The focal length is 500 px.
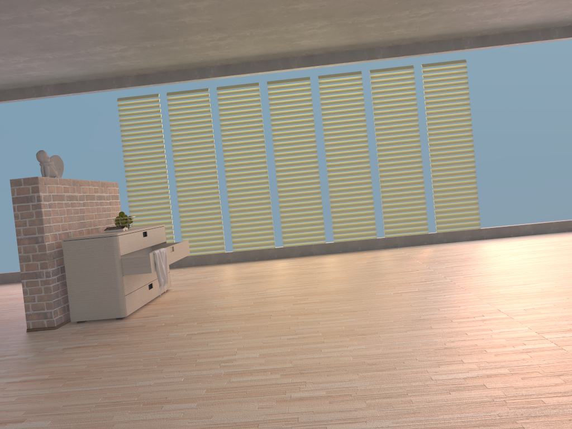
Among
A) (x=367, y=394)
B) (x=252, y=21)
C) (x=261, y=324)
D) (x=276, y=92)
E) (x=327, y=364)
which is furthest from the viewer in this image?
(x=276, y=92)

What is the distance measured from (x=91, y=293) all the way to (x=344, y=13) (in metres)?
3.42

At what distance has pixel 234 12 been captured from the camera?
4.50 meters

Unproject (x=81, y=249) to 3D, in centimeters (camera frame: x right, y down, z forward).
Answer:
(-144, 25, 349)

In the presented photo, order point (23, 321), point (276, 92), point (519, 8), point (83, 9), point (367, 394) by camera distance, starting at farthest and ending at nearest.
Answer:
point (276, 92) > point (519, 8) > point (83, 9) > point (23, 321) > point (367, 394)

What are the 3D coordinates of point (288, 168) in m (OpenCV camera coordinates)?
(0.03, -0.57, 6.21)

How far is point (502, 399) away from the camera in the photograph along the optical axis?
1.66 meters

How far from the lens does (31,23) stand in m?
4.30

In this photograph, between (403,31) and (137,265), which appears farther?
(403,31)

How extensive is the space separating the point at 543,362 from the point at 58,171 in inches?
135

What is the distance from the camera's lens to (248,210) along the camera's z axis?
20.5 feet

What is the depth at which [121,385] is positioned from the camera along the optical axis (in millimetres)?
2158

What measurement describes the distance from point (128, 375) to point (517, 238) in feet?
16.6

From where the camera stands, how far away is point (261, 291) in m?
4.06

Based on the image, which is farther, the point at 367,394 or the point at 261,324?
the point at 261,324

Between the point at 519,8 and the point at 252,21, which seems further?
the point at 519,8

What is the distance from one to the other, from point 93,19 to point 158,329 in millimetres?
2862

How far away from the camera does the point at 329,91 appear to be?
20.2ft

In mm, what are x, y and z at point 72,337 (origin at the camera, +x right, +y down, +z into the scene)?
(-1351, 777, 3140)

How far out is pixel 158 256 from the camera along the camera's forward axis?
3.67 m

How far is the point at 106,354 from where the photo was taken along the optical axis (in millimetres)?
2670

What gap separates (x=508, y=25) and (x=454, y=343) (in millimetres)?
4756

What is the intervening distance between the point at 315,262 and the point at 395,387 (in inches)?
146
